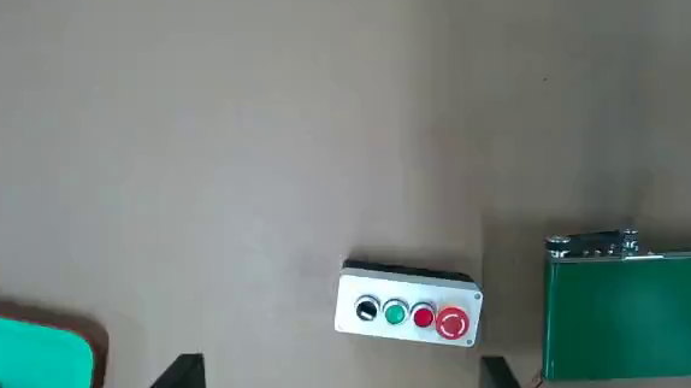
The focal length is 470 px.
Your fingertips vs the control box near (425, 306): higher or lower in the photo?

lower

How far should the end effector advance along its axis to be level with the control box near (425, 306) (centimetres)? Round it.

38

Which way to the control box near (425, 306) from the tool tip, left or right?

right

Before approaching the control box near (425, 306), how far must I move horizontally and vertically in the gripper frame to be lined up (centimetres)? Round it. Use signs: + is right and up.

7, -11

